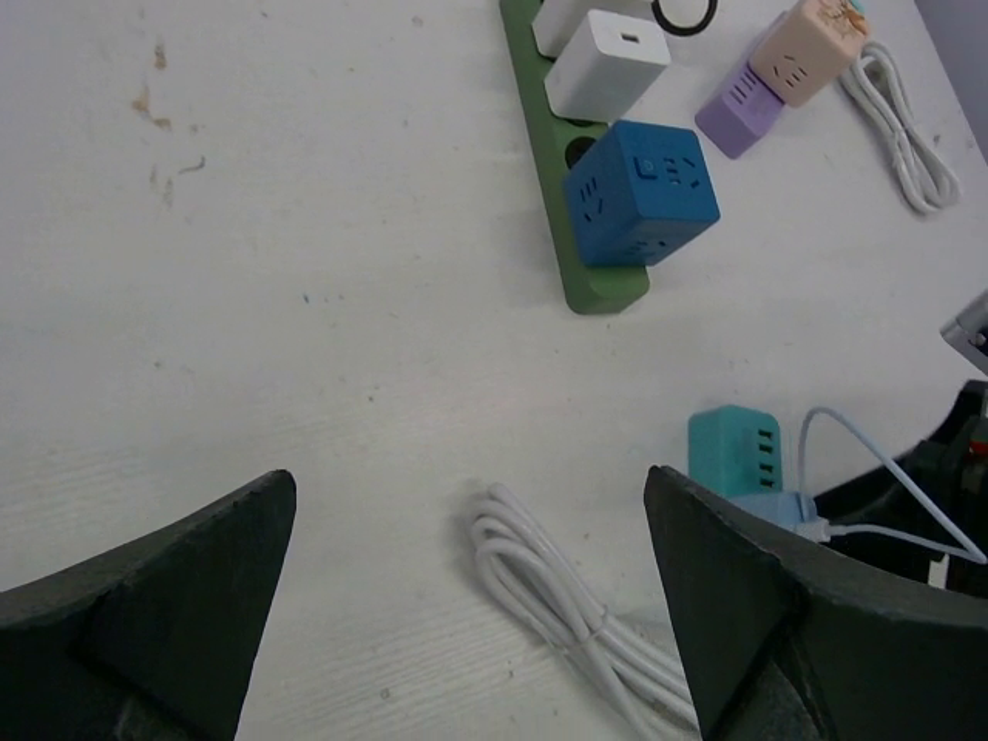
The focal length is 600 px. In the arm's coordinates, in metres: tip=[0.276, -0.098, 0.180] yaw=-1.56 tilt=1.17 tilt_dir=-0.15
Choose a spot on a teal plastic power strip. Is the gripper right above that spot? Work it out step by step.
Teal plastic power strip: at (735, 446)
Spot straight below the gripper: (360, 519)
Error right in the picture ≈ 0.219 m
Error up in the picture ≈ 0.048 m
Picture right, in the arm's axes = (cos(yaw), sin(yaw)) = (cos(-1.56), sin(-1.56)) = (0.011, -1.000)
Picture up, in the arm's axes = (-sin(yaw), cos(yaw)) = (1.000, 0.011)
Move = error right × picture right + error up × picture up = 0.219 × (0.011, -1.000) + 0.048 × (1.000, 0.011) = (0.050, -0.218) m
Target = tip + move = (0.276, -0.098) + (0.050, -0.218) = (0.326, -0.316) m
Distance to move = √(0.050² + (-0.218)²) = 0.224 m
Lined up (within 0.02 m)? 0.224 ≥ 0.02, so no
